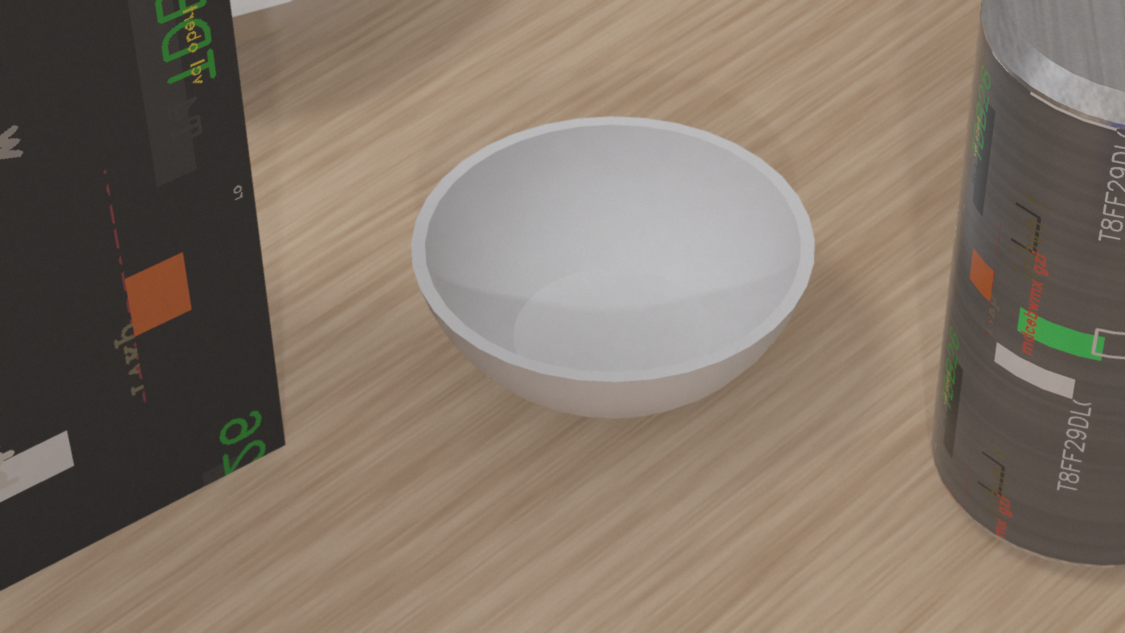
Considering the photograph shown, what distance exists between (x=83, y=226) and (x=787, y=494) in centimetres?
16.1

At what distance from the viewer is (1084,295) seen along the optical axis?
48.2cm

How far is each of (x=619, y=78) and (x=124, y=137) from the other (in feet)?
0.66

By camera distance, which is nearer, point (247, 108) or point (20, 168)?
point (20, 168)

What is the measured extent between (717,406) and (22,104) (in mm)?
178

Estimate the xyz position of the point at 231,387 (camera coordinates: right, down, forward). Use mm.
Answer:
(-69, 15, 543)

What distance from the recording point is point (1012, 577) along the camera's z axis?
1.750 feet

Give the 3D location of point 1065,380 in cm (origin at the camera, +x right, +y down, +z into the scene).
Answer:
(9.7, 1.2, 49.8)

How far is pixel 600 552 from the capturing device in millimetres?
540

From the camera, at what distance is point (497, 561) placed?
53.9 cm

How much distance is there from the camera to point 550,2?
684 mm

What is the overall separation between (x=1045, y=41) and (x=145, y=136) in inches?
6.62

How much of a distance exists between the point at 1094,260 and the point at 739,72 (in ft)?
0.65

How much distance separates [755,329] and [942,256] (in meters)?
0.08

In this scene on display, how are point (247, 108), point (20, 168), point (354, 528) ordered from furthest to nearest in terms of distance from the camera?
point (247, 108)
point (354, 528)
point (20, 168)

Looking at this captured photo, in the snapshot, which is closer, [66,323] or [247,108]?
[66,323]

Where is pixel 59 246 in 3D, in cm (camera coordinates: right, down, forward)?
(-9.5, -1.3, 49.1)

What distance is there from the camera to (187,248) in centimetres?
51.2

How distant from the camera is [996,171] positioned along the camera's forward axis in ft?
1.58

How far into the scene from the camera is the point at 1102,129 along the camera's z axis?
457mm

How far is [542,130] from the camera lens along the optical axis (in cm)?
59.4

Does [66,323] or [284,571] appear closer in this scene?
[66,323]

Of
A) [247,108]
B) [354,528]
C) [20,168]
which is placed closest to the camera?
[20,168]
